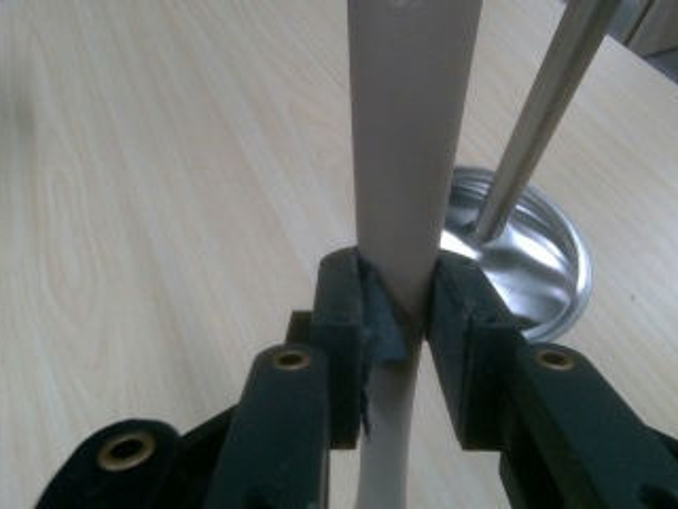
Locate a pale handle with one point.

column 412, row 160

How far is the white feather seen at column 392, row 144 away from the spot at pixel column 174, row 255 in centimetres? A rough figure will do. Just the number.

No white feather in this image

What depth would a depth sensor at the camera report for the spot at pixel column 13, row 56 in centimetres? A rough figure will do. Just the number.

39

